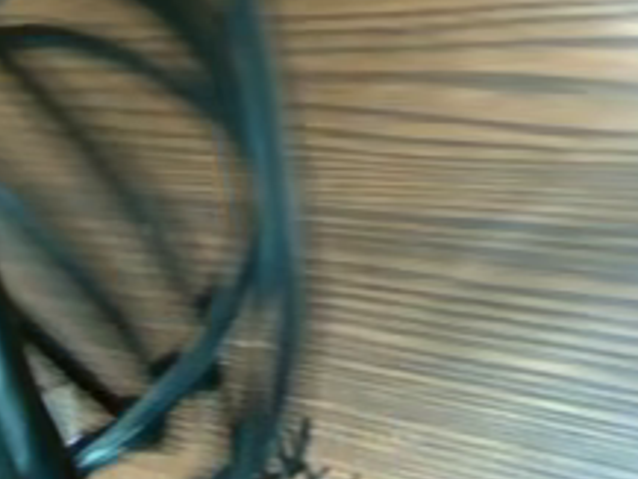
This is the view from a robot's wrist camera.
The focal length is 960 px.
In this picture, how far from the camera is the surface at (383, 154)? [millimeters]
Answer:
Approximately 240 millimeters.
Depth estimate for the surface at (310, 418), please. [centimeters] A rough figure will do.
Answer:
Approximately 27 centimeters.
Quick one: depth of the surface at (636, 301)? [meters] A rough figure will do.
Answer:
Approximately 0.22 meters.
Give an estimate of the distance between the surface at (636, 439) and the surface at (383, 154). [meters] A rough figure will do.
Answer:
Approximately 0.09 meters.
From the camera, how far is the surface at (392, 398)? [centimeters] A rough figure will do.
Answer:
Approximately 26 centimeters.
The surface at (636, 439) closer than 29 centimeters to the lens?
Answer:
Yes.
